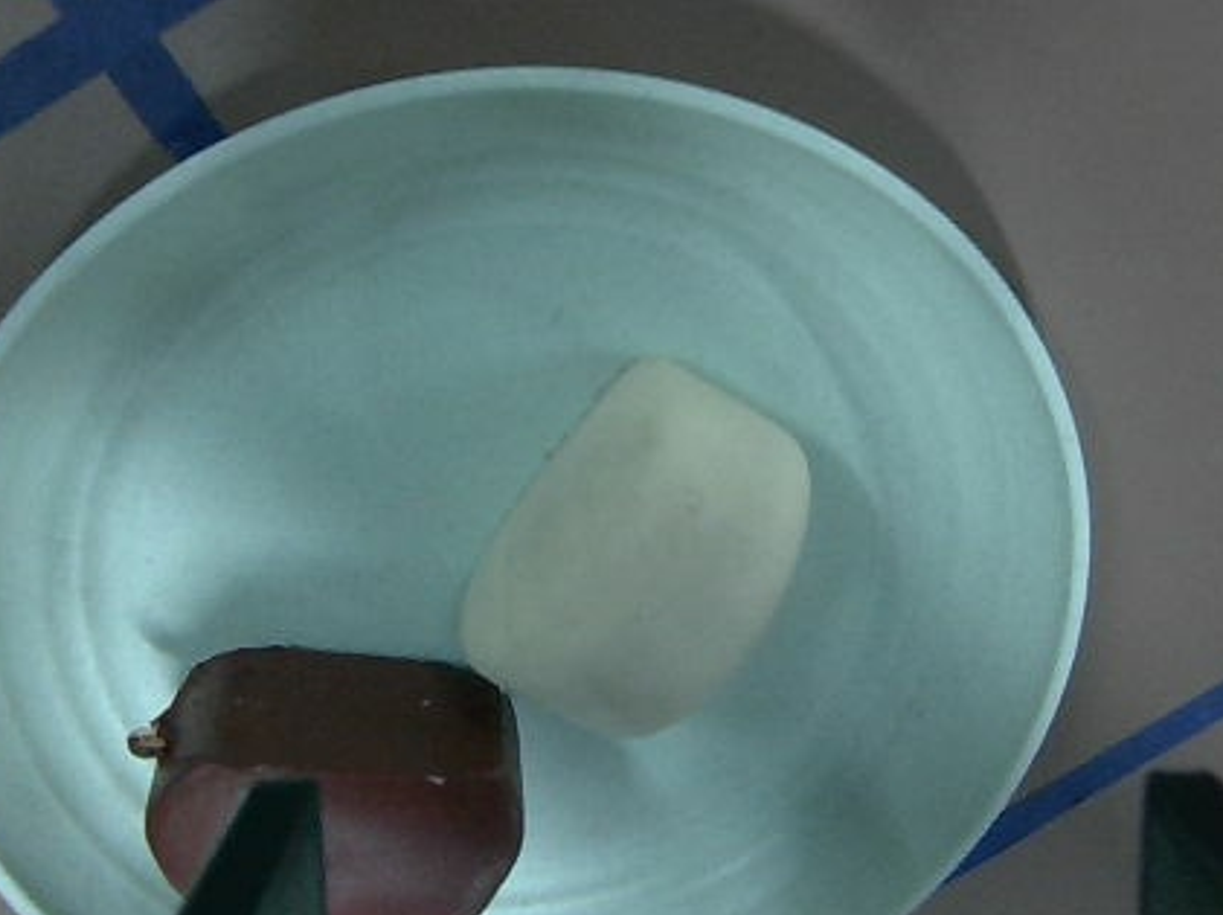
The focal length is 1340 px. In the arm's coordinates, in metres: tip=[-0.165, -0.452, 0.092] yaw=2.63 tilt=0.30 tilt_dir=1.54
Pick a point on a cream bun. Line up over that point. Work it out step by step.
Cream bun: pixel (640, 550)
Going straight down, the gripper lands at: (623, 497)
Offset right in the picture ~ 0.002 m
Offset up in the picture ~ -0.008 m
Picture right, in the arm's axes = (cos(yaw), sin(yaw)) = (cos(2.63), sin(2.63)) = (-0.872, 0.490)
Picture up, in the arm's axes = (-sin(yaw), cos(yaw)) = (-0.490, -0.872)
Move = offset right * picture right + offset up * picture up = 0.002 * (-0.872, 0.490) + (-0.008) * (-0.490, -0.872) = (0.002, 0.008) m
Target = tip + move = (-0.165, -0.452) + (0.002, 0.008) = (-0.163, -0.444) m
Distance to move = sqrt(0.002**2 + 0.008**2) = 0.008 m
Lined up before the move (within 0.02 m)? 0.008 < 0.02, so yes
